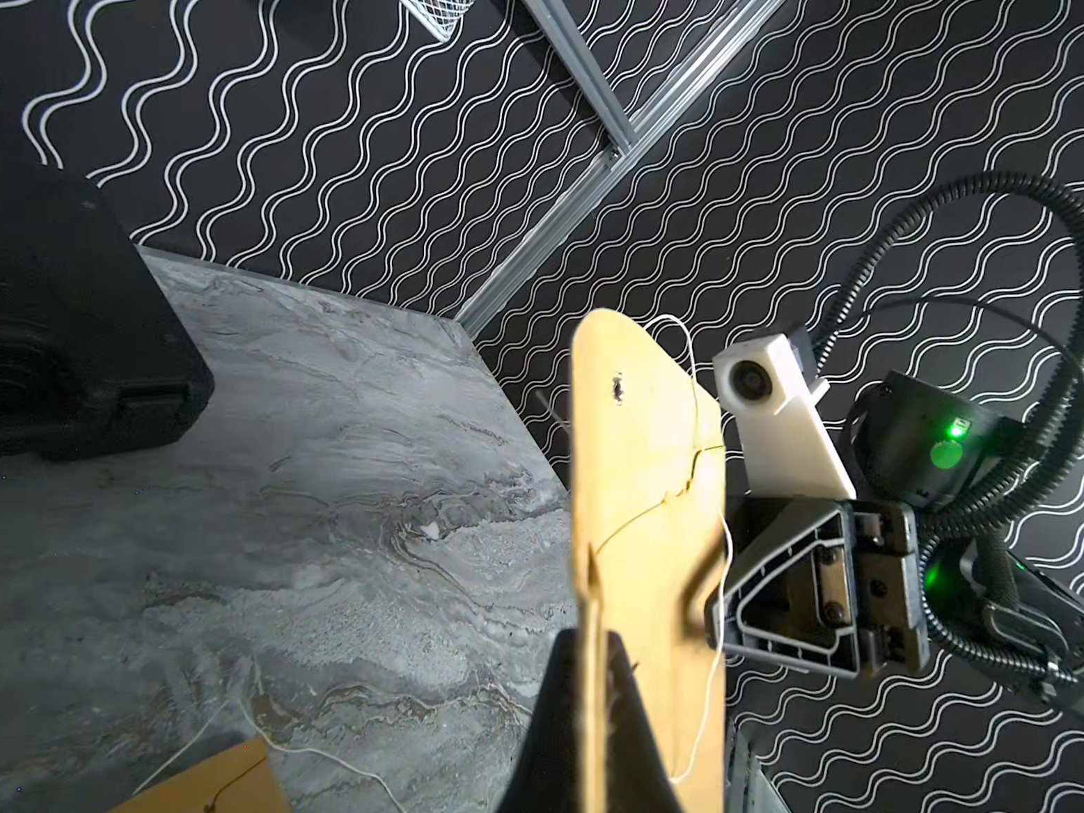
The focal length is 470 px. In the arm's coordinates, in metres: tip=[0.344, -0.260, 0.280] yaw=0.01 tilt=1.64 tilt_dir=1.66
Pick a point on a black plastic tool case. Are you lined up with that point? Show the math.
Black plastic tool case: at (72, 372)
Going straight down, the gripper lands: below the image
Error right in the image ≈ -0.192 m
Error up in the image ≈ 0.161 m
Image right, in the arm's axes = (cos(yaw), sin(yaw)) = (cos(0.01), sin(0.01)) = (1.000, 0.010)
Image up, in the arm's axes = (-sin(yaw), cos(yaw)) = (-0.010, 1.000)
Move = error right × image right + error up × image up = -0.192 × (1.000, 0.010) + 0.161 × (-0.010, 1.000) = (-0.194, 0.159) m
Goal = tip + move = (0.344, -0.260) + (-0.194, 0.159) = (0.150, -0.101) m
Distance to move = √((-0.194)² + 0.159²) = 0.251 m
Lined up (within 0.02 m)? 0.251 ≥ 0.02, so no
